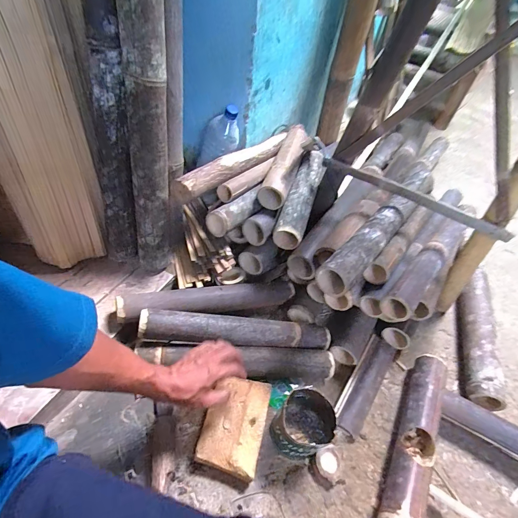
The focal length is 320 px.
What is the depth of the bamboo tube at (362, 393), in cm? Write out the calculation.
Opposite edges: (384, 340), (342, 430)
Actual size ~ 23.0 cm
Size in the image = sqrt((384 - 342)**2 + (430 - 340)**2) = 99 px
Distance from the camera = focal length * actual size / size in the image = 320 * 23.0 / 99 = 74.3 cm
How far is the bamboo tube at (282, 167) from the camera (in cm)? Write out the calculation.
Opposite edges: (301, 125), (266, 209)
Actual size ~ 26.1 cm
Size in the image = sqrt((301 - 266)**2 + (209 - 125)**2) = 91 px
Distance from the camera = focal length * actual size / size in the image = 320 * 26.1 / 91 = 91.8 cm
